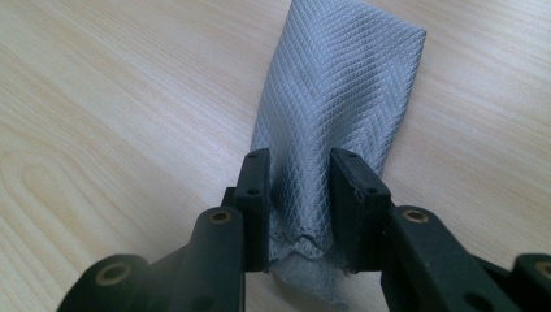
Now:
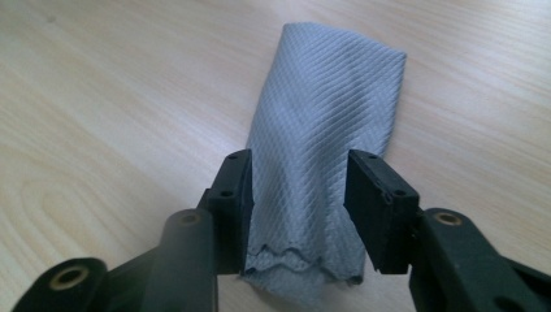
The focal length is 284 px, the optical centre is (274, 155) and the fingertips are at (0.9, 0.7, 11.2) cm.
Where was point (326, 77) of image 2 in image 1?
[340, 49]
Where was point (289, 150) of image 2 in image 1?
[300, 126]
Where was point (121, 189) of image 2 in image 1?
[108, 163]
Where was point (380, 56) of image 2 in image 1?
[397, 32]
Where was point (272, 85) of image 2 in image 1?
[281, 56]
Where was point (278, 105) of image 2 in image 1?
[288, 78]
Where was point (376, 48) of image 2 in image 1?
[393, 23]
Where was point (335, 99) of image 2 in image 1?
[349, 73]
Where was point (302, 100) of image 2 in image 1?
[313, 72]
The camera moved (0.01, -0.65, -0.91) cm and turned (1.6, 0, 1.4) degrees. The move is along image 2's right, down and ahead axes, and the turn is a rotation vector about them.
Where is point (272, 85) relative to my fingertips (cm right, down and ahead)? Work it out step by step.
Same point in image 1: (281, 56)
Lens distortion: small
Corrected for the turn = (281, 56) rotated by (-1.6, 0, -1.4) degrees = (279, 65)
Shift in y = 65 - 85 = -20 px
Pixels from centre = 65 - 155 = -90 px
Depth = (focal length * move down - pixels from centre * move ahead) / shift = (284 * (-0.65) - (-90) * (-0.91)) / (-20) = (-184.6 - 81.9) / (-20) = -266.5 / (-20) = 13.3 cm
Right of the camera = (x - centre x) * depth / focal length = (272 - 274) * 13.3 / 284 = -0.1 cm
Down from the camera = (y - centre y) * depth / focal length = (85 - 155) * 13.3 / 284 = -3.3 cm
From the fingertips = (right, down, depth) - fingertips = (-0.1, -3.3, 13.3) - (0.9, 0.7, 11.2) = (-1.0, -4.0, 2.1) cm
If I closed now, would that point be between the fingertips? no
